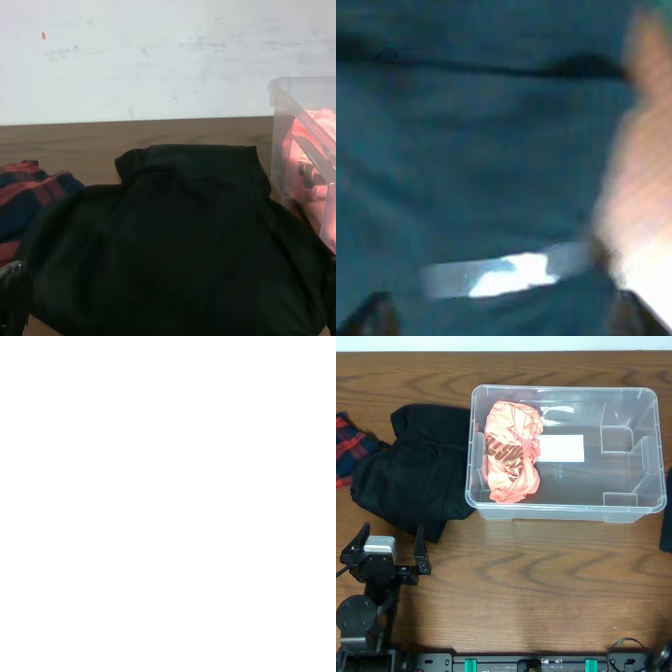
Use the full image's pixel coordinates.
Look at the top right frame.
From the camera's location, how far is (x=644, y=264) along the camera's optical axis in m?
0.232

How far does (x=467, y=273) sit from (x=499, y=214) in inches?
1.09

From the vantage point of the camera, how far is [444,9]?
21.7cm

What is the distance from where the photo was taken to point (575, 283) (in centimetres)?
23.3

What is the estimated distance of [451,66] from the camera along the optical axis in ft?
0.725

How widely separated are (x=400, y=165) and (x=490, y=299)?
0.214 feet

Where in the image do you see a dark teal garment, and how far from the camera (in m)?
(439, 147), 0.227 m

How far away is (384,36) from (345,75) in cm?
2.2

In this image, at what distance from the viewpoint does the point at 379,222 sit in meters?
0.236

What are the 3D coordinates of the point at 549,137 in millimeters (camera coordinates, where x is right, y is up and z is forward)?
(17, 12, 222)

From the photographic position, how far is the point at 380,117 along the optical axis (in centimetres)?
22.6

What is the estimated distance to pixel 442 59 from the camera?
0.221 meters

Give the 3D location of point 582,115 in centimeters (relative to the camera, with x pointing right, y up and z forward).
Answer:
(3.0, 2.0, 21.8)

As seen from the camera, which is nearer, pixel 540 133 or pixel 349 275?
pixel 540 133

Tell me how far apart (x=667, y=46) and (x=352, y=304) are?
0.542ft

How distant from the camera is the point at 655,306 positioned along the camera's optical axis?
0.236 metres
